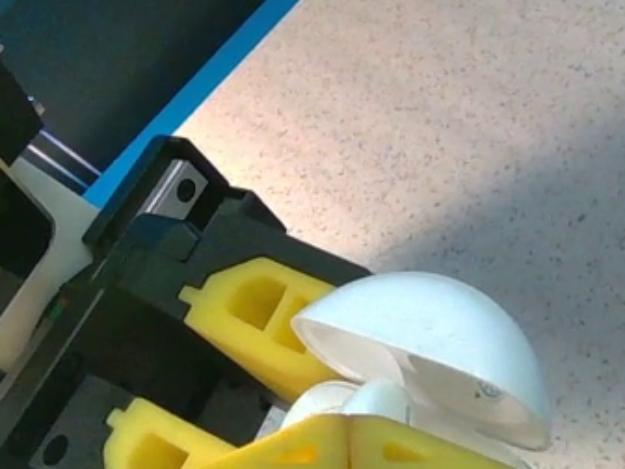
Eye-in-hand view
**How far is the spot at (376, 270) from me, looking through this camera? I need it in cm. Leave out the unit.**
46.6

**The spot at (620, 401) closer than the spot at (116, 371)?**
No

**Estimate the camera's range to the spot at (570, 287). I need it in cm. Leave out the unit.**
38.5

